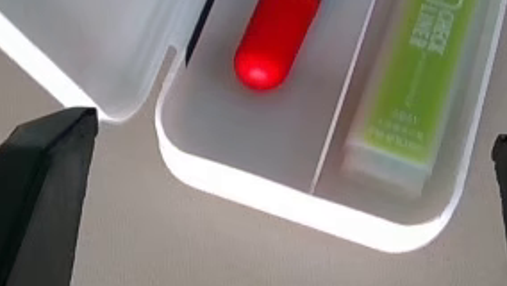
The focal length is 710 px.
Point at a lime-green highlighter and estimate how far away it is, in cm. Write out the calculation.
Pixel: (395, 136)
Edges: (398, 6), (476, 33)
Size in the image = √((476 - 398)² + (33 - 6)²) = 83 px
Actual size ≈ 2.4 cm
Distance = focal length · actual size / size in the image = 710 · 2.4 / 83 = 20.5 cm
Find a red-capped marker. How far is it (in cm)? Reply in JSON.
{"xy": [279, 24], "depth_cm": 20.3}
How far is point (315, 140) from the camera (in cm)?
20.1
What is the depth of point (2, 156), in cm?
9.4
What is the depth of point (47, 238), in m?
0.091
